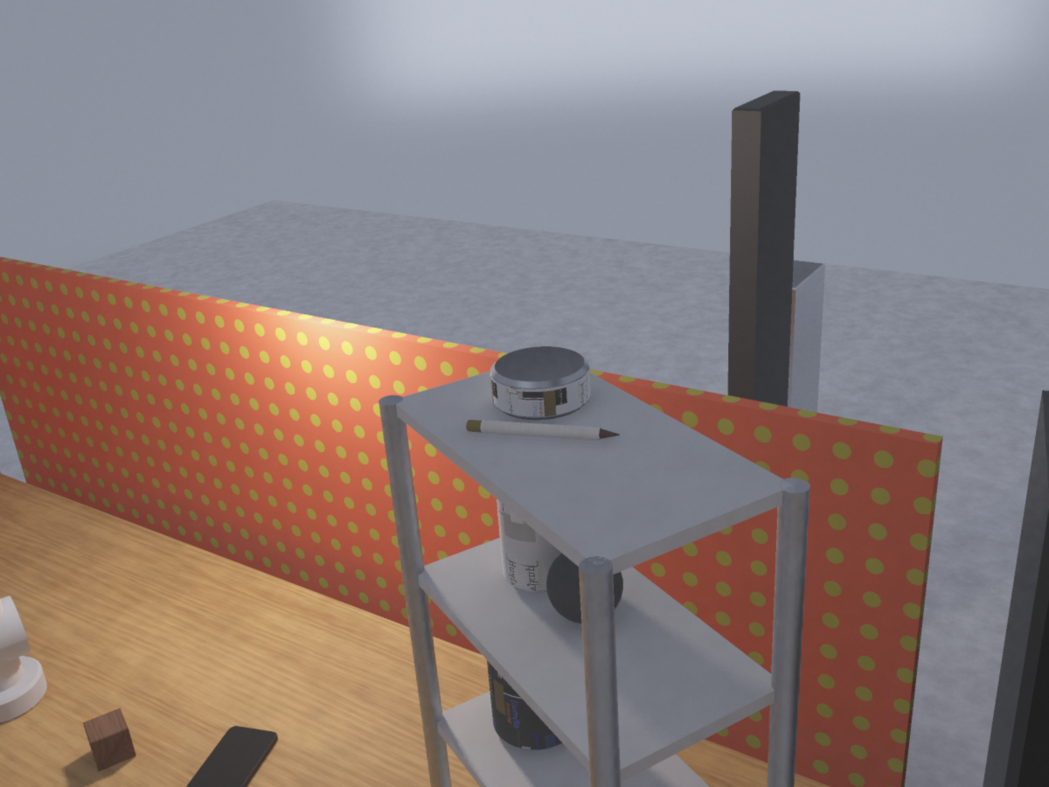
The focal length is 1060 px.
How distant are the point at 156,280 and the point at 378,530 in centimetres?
458.2

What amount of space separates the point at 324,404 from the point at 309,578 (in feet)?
1.160

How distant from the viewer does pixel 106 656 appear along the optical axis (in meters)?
1.527

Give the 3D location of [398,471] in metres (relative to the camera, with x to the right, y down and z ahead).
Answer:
(-0.114, 0.071, 0.955)

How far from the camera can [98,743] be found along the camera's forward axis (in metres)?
1.301

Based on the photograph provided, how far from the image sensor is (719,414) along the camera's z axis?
1.184 metres

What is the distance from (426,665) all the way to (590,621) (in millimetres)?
405

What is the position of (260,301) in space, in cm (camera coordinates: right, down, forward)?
(-132.3, -46.3, 529.6)

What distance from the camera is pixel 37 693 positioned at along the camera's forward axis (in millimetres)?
1435

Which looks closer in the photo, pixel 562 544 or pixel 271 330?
pixel 562 544

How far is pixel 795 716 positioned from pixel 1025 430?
3.069m

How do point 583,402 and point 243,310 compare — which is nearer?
point 583,402

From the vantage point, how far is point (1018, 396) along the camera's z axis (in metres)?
3.762

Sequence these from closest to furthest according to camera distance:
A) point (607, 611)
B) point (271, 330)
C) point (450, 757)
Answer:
point (607, 611)
point (450, 757)
point (271, 330)

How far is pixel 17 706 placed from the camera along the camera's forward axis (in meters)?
1.410

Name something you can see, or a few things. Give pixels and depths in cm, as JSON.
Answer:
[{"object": "cube", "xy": [109, 739], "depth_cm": 130.7}, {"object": "pen", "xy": [538, 429], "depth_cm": 84.7}]

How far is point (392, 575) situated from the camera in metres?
1.623

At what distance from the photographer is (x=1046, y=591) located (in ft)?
3.760
